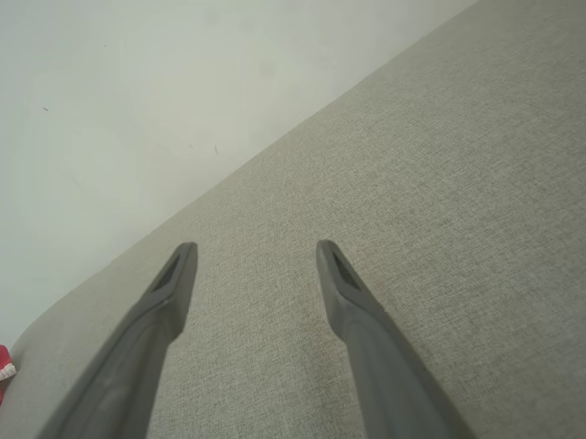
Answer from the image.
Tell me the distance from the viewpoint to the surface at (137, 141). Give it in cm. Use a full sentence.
The picture puts the surface at (137, 141) at a depth of 59.5cm.

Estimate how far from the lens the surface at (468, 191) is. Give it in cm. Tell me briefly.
The depth at the surface at (468, 191) is 19.1cm.

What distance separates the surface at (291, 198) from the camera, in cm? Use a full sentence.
In camera coordinates, the surface at (291, 198) has a depth of 29.3cm.

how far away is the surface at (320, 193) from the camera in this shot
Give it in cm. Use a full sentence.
The picture puts the surface at (320, 193) at a depth of 27.0cm.

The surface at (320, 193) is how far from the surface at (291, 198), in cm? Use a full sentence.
Measured point to point, the surface at (291, 198) and the surface at (320, 193) are 3.4cm apart.

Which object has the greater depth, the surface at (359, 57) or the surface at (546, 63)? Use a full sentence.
Comparing the surface at (359, 57) with the surface at (546, 63), the object at greater depth is the surface at (359, 57).

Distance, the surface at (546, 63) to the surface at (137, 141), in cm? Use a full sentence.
The distance from the surface at (546, 63) to the surface at (137, 141) is 62.2cm.

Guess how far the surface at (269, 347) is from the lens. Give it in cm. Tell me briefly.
The depth at the surface at (269, 347) is 18.9cm.

